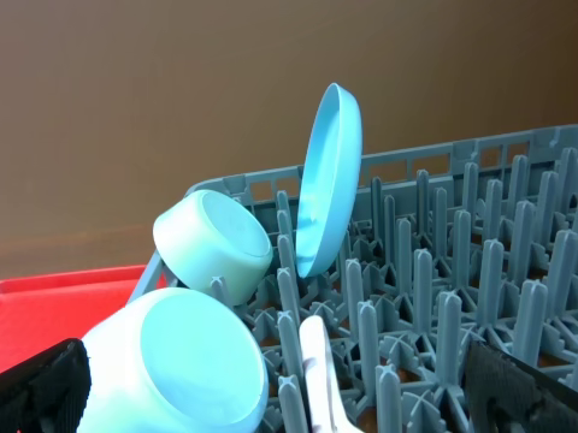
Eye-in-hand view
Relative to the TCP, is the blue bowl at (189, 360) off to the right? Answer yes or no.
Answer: No
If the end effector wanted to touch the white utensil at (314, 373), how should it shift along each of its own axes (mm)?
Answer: Go 26 mm to the right, 133 mm down and 121 mm forward.
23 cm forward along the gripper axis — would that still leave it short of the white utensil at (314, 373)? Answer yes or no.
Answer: No
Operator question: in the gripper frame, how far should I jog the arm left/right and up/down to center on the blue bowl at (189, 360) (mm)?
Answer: In the tool frame, pointing the fingers straight at the blue bowl at (189, 360) calls for a shift of 47 mm to the left and 88 mm down.
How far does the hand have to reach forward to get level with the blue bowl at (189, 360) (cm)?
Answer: That'd be 8.7 cm.
